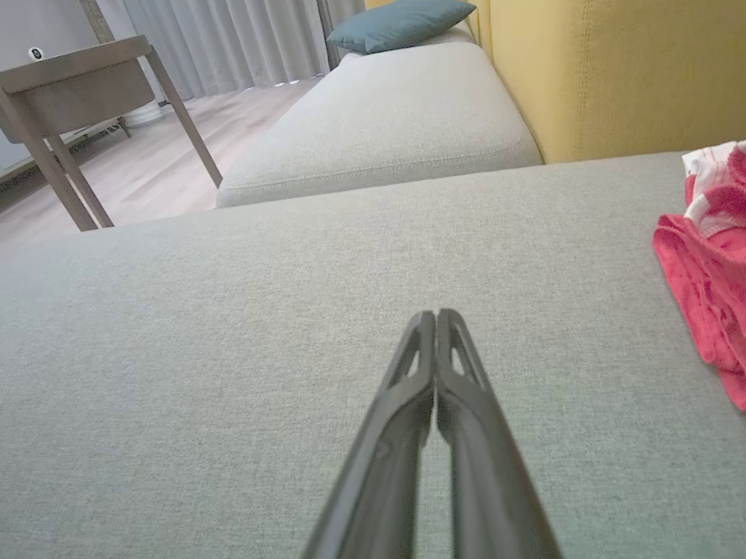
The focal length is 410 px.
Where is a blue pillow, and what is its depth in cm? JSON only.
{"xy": [399, 24], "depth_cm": 152.0}
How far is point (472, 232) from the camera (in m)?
0.343
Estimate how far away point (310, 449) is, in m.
0.215
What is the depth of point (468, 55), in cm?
123.1
